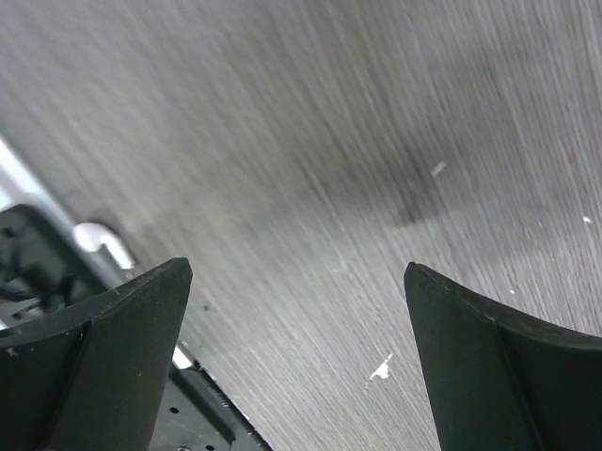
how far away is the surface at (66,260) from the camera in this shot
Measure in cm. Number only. 19.5
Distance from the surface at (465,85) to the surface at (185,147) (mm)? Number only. 119
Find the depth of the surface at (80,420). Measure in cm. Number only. 7.6
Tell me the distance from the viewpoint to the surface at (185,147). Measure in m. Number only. 0.165
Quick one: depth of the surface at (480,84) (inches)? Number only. 5.5
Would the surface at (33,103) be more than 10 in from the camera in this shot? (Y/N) N.
